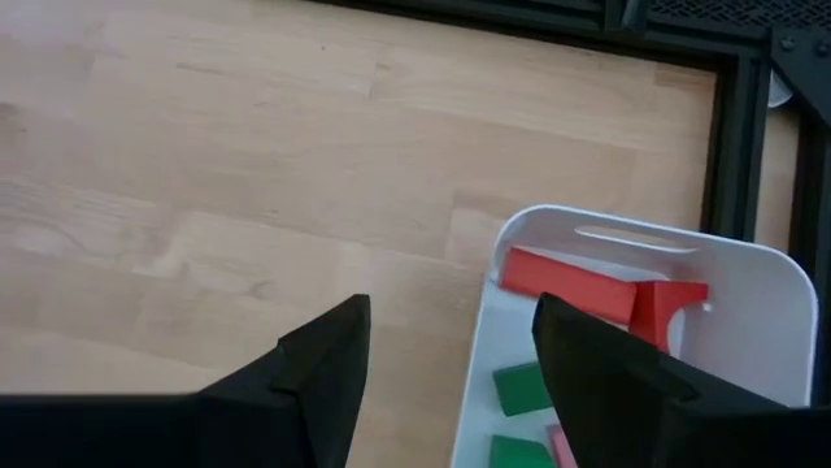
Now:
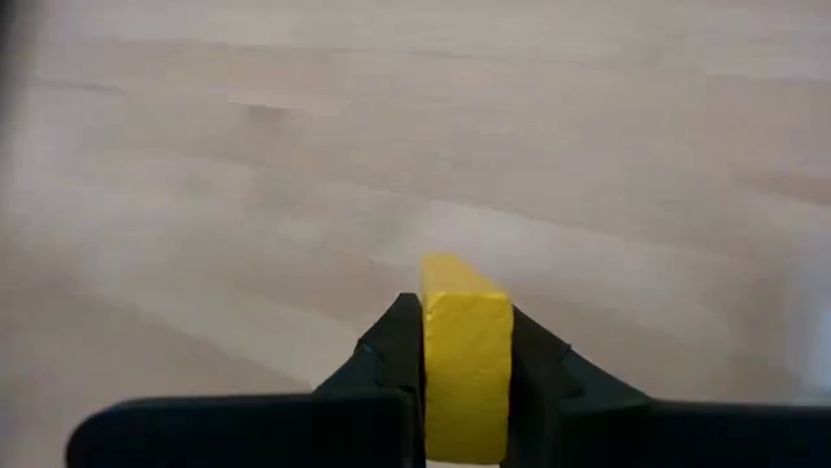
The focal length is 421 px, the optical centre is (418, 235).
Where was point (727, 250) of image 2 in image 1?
[428, 254]
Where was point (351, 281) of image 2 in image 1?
[90, 297]
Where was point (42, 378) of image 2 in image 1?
out of view
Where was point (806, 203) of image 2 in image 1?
[479, 216]
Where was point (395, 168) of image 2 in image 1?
[143, 178]
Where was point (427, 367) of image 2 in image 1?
on the gripper
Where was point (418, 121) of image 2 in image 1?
[170, 133]
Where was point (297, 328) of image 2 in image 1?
[20, 354]
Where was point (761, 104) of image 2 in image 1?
[452, 138]
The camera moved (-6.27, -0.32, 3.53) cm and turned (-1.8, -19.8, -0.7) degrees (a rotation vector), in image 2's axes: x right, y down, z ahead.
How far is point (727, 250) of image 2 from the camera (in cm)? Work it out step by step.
In image 1: (428, 254)
Lens distortion: small
With the camera's turn undone = (428, 254) rotated by (1.8, 19.8, 0.7) degrees = (581, 243)
Disparity in x = 581 − 727 = -146 px
Pixels from centre = 581 − 418 = 163 px
Depth = (focal length × move right − pixels from centre × move ahead) / disparity = (421 × (-6.27) − 163 × 3.53) / (-146) = (-2639.67 − 575.39) / (-146) = -3215.06 / (-146) = 22.0 cm
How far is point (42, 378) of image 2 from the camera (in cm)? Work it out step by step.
In image 1: out of view, so can't triangulate
Depth ≈ 39.8 cm
